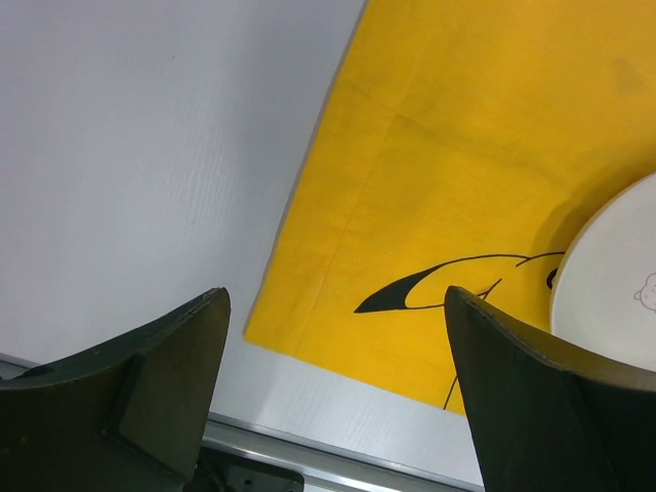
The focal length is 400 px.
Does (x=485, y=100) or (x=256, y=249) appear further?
(x=256, y=249)

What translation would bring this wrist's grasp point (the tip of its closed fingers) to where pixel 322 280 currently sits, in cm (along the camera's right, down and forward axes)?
(-0.9, 0.6, 14.9)

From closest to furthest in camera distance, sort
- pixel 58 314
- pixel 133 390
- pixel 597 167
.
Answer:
pixel 133 390 < pixel 597 167 < pixel 58 314

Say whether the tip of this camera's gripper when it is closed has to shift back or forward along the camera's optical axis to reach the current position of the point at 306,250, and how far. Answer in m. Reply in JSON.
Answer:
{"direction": "forward", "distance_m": 0.142}

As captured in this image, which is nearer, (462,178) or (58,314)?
(462,178)

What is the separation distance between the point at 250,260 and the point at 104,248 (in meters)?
0.11

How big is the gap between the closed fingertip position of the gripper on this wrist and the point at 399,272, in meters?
0.15

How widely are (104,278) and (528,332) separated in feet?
0.98

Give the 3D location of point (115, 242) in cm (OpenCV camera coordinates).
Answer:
(-15.9, -0.3, 29.1)

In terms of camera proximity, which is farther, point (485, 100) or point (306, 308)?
point (306, 308)

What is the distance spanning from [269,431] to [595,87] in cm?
35.9

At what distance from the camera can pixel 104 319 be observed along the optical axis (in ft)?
1.02

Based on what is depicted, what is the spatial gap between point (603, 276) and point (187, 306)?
0.30m

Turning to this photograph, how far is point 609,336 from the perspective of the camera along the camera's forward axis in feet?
1.02

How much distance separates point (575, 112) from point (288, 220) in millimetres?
205

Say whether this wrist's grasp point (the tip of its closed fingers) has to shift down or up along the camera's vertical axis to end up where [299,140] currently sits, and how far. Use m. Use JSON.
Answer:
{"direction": "up", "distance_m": 0.090}

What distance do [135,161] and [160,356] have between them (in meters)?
0.22

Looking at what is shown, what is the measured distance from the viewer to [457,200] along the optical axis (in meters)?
0.28

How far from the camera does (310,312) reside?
1.008 feet

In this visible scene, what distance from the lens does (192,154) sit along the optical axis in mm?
270

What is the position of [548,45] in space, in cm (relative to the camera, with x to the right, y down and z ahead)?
(13.5, -12.6, 24.9)

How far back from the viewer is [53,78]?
0.26m

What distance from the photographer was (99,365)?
7.8 centimetres

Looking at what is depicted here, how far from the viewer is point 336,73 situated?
25.4 cm

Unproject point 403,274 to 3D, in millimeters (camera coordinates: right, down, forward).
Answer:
(52, 20, 297)

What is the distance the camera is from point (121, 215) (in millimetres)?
284

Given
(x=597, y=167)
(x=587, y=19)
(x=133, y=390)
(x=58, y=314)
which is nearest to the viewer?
(x=133, y=390)
